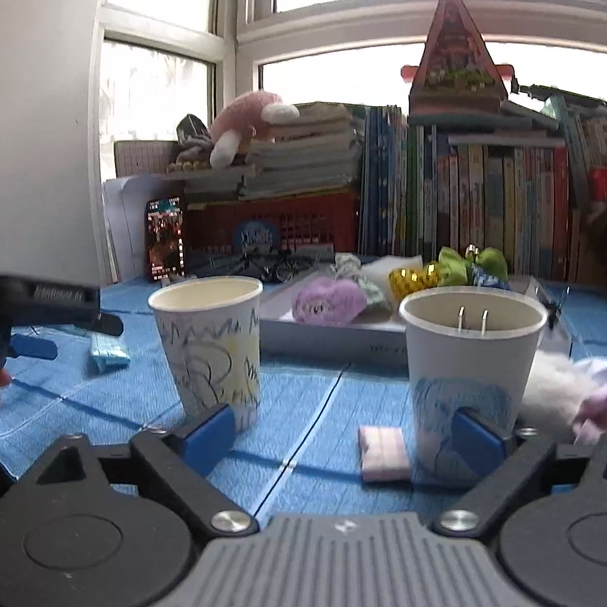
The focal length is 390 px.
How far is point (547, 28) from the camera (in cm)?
58.2
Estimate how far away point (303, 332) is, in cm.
33.8
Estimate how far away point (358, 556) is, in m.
0.050
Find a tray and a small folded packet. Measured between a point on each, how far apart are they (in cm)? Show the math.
Tray: at (331, 342), depth ~ 33.3 cm
Small folded packet: at (384, 453), depth ~ 21.3 cm
Offset in the image plane ~ 6.7 cm
Depth offset = 33.3 - 21.3 = 12.0 cm
Total distance = sqrt(offset in the image plane**2 + depth offset**2) = sqrt(6.7**2 + 12.0**2) = 13.7 cm
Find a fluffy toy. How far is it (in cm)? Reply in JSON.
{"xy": [598, 406], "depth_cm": 17.7}
